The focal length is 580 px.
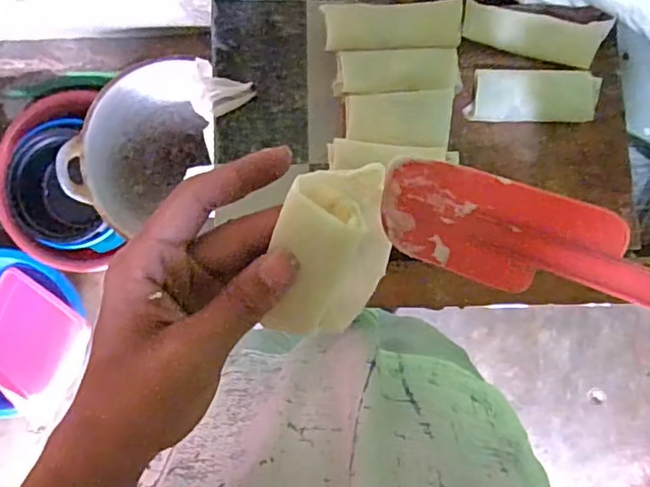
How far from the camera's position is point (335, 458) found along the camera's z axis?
0.313 m

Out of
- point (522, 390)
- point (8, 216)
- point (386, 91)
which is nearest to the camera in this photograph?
point (386, 91)

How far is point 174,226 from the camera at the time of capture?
0.260 metres

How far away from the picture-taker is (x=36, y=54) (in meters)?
1.103

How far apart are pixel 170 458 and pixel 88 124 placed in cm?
85.6

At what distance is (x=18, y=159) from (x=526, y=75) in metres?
1.080

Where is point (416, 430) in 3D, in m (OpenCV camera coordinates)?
(0.056, 0.115, 0.359)

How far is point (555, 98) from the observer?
1.405 ft

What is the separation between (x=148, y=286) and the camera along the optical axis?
0.253 m

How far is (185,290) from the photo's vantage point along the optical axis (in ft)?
0.885

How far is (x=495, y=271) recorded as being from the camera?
24.8 centimetres

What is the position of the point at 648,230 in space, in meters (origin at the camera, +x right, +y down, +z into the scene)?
(0.265, -0.011, 0.485)

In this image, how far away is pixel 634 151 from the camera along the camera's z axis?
1.596 ft

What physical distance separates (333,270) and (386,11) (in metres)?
0.255

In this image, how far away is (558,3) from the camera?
433 millimetres

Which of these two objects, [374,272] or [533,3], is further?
[533,3]

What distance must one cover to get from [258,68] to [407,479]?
330 mm

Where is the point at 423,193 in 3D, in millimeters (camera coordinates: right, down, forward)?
(42, -22, 250)

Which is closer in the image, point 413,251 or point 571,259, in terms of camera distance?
point 571,259

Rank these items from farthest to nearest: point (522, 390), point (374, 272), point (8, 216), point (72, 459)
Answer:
point (522, 390)
point (8, 216)
point (374, 272)
point (72, 459)

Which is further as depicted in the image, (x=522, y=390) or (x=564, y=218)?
(x=522, y=390)

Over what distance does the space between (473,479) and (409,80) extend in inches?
10.93

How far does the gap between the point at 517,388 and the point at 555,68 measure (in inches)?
40.92
